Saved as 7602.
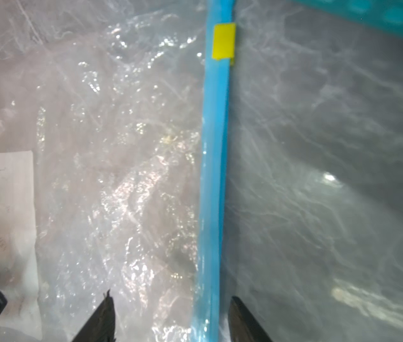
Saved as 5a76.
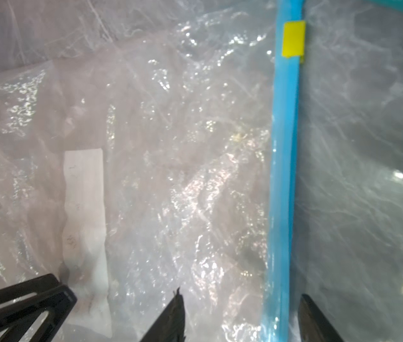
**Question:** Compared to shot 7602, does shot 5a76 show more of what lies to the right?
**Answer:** No.

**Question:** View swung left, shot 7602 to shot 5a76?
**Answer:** Yes.

